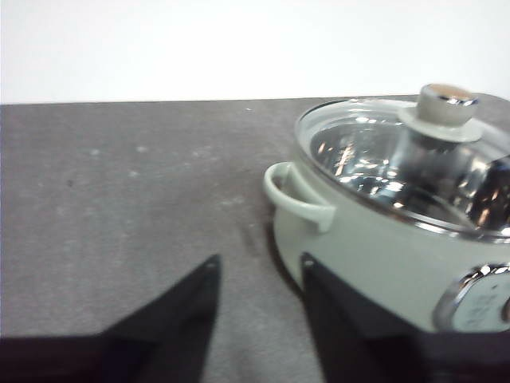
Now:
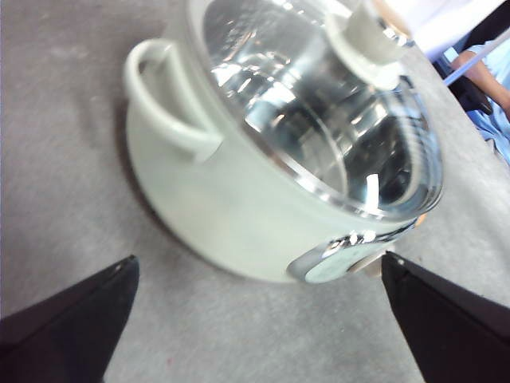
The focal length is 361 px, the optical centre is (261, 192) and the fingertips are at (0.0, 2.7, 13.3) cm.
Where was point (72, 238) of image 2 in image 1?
[247, 321]
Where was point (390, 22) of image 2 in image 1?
[449, 94]
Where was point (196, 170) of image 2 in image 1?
[323, 239]
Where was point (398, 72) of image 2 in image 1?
[477, 124]
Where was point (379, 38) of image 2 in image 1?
[445, 107]
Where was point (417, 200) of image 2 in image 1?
out of view
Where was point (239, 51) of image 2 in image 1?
[345, 165]
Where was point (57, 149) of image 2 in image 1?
[231, 261]
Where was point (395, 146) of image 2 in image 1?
[508, 188]
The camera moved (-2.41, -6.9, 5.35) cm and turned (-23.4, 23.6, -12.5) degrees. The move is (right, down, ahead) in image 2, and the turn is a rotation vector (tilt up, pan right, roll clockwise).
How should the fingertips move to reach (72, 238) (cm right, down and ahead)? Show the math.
Same point in image 1: (247, 321)
Lens distortion: small
With the camera's turn undone = (247, 321) rotated by (23.4, -23.6, 12.5) degrees = (77, 150)
Disparity in y = 150 - 238 = -88 px
Pixels from centre = 150 - 192 = -42 px
Depth = (focal length * move down - pixels from centre * move ahead) / disparity = (361 * (-6.9) - (-42) * 5.35) / (-88) = (-2490.9 - (-224.7)) / (-88) = -2266.2 / (-88) = 25.8 cm
Right of the camera ≈ -13.4 cm
Down from the camera ≈ 3.3 cm
Offset = (right, down, depth) - fingertips = (-13.4, 3.3, 25.8) - (0.0, 2.7, 13.3) = (-13.4, 0.6, 12.5) cm
Would the fingertips close on that exact spot? no
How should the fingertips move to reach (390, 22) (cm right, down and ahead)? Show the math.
Same point in image 1: (449, 94)
Lens distortion: small
With the camera's turn undone = (449, 94) rotated by (23.4, -23.6, 12.5) degrees = (336, -34)
Disparity in y = -34 - 22 = -56 px
Pixels from centre = -34 - 192 = -226 px
Depth = (focal length * move down - pixels from centre * move ahead) / disparity = (361 * (-6.9) - (-226) * 5.35) / (-56) = (-2490.9 - (-1209.1)) / (-56) = -1281.8 / (-56) = 22.9 cm
Right of the camera = (x - centre x) * depth / focal length = (390 - 261) * 22.9 / 361 = 8.2 cm
Down from the camera = (y - centre y) * depth / focal length = (22 - 192) * 22.9 / 361 = -10.8 cm
Offset = (right, down, depth) - fingertips = (8.2, -10.8, 22.9) - (0.0, 2.7, 13.3) = (8.2, -13.5, 9.6) cm
Would the fingertips close on that exact spot? no
